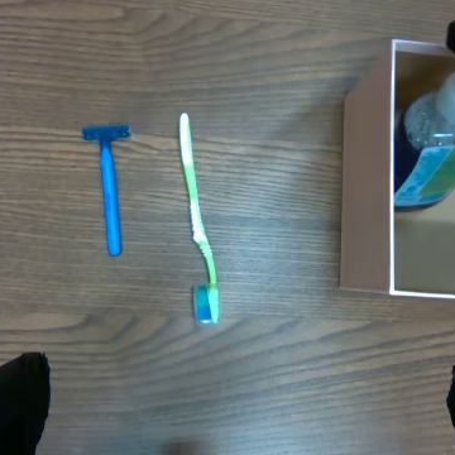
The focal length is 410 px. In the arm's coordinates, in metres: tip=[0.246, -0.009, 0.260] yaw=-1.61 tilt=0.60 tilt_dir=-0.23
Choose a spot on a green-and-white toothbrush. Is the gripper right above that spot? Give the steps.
Green-and-white toothbrush: at (206, 291)
Spot straight below the gripper: (210, 306)
Error right in the image ≈ -0.004 m
Error up in the image ≈ 0.013 m
Image right, in the arm's axes = (cos(yaw), sin(yaw)) = (cos(-1.61), sin(-1.61)) = (-0.039, -0.999)
Image up, in the arm's axes = (-sin(yaw), cos(yaw)) = (0.999, -0.039)
Move = error right · image right + error up · image up = -0.004 · (-0.039, -0.999) + 0.013 · (0.999, -0.039) = (0.013, 0.003) m
Goal = tip + move = (0.246, -0.009) + (0.013, 0.003) = (0.259, -0.006) m
Length of the move = √(0.013² + 0.003²) = 0.013 m
Lined up (within 0.02 m)? 0.013 < 0.02, so yes
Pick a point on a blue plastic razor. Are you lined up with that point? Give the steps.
Blue plastic razor: at (105, 134)
Spot straight below the gripper: (210, 306)
Error right in the image ≈ -0.096 m
Error up in the image ≈ 0.148 m
Image right, in the arm's axes = (cos(yaw), sin(yaw)) = (cos(-1.61), sin(-1.61)) = (-0.039, -0.999)
Image up, in the arm's axes = (-sin(yaw), cos(yaw)) = (0.999, -0.039)
Move = error right · image right + error up · image up = -0.096 · (-0.039, -0.999) + 0.148 · (0.999, -0.039) = (0.152, 0.090) m
Goal = tip + move = (0.246, -0.009) + (0.152, 0.090) = (0.398, 0.081) m
Length of the move = √(0.152² + 0.090²) = 0.177 m
Lined up (within 0.02 m)? 0.177 ≥ 0.02, so no
